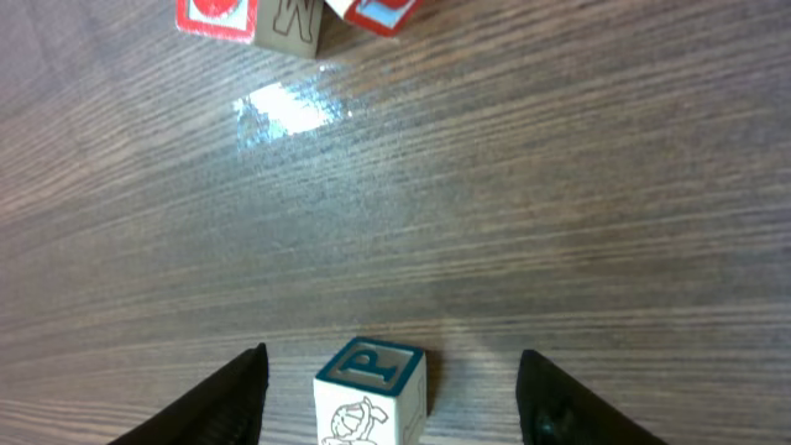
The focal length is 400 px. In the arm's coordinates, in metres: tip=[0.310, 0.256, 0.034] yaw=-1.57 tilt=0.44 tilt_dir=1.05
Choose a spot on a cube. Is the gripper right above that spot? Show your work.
Cube: pixel (276, 25)
Spot straight below the gripper: (441, 299)
Error right in the image: about -0.044 m
Error up in the image: about 0.084 m
Image right, in the arm's axes = (cos(yaw), sin(yaw)) = (cos(-1.57), sin(-1.57)) = (0.001, -1.000)
Image up, in the arm's axes = (-sin(yaw), cos(yaw)) = (1.000, 0.001)
Move = error right * image right + error up * image up = -0.044 * (0.001, -1.000) + 0.084 * (1.000, 0.001) = (0.084, 0.044) m
Goal = tip + move = (0.310, 0.256) + (0.084, 0.044) = (0.394, 0.300) m
Length of the move = sqrt(0.084^2 + 0.044^2) = 0.095 m
Lined up (within 0.02 m)? 0.095 >= 0.02, so no
